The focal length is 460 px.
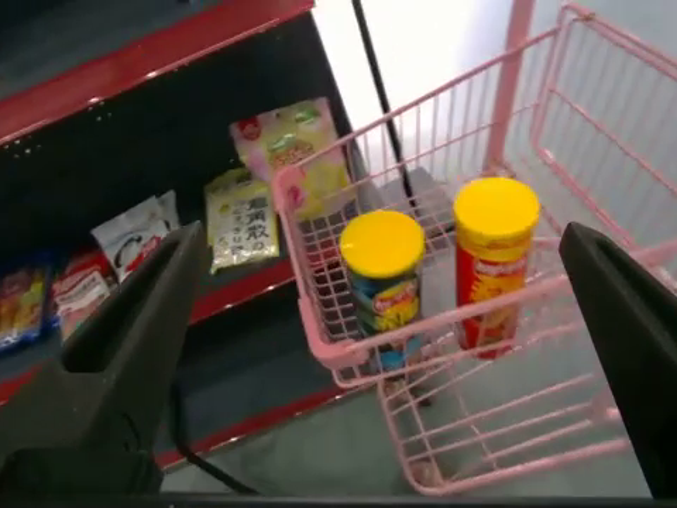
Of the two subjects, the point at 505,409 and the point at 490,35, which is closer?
the point at 505,409

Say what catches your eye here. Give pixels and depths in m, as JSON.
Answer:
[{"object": "red can", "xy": [495, 268], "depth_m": 0.390}, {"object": "dark can", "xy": [384, 288], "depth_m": 0.376}]

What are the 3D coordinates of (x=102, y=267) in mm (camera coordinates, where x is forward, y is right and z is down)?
(870, -438, 26)

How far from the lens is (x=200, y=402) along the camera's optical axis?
1115 mm

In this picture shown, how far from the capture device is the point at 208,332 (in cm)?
121.7

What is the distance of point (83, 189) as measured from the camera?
930 mm

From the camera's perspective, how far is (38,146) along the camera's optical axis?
85.3cm

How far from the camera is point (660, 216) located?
3.741 feet

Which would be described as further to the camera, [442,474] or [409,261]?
[442,474]

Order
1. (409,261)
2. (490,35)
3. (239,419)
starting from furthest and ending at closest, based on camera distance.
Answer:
1. (490,35)
2. (239,419)
3. (409,261)

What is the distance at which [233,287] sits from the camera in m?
0.810

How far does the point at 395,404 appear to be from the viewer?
1017mm

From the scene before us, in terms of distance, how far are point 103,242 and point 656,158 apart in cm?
136.6

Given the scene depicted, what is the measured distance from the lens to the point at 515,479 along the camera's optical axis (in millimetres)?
888

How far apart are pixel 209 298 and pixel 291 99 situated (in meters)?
0.400

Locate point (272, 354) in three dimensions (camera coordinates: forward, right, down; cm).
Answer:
(111.3, -15.7, 24.3)

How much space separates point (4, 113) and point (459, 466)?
913 mm

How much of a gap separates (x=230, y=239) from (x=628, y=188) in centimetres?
103.4
